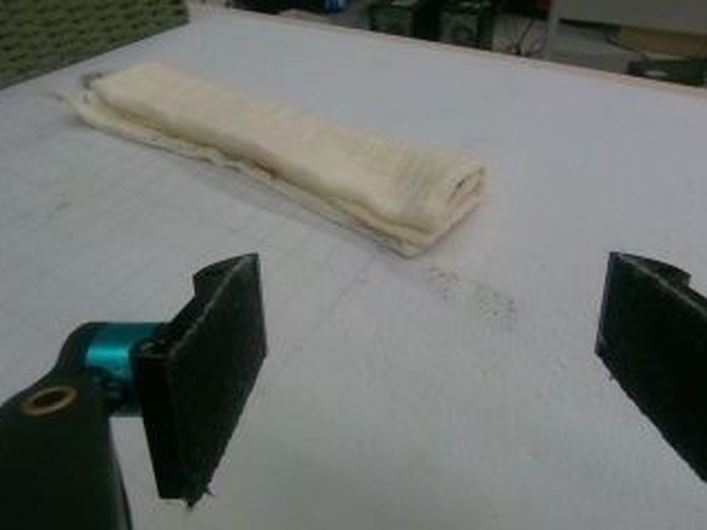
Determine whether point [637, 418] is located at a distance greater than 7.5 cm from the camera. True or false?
true
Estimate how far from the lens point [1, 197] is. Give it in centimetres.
30.1 cm
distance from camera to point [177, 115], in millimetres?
328 mm
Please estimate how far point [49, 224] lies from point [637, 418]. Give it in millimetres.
307 mm
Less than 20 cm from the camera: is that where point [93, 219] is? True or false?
false
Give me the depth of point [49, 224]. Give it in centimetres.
28.0 cm
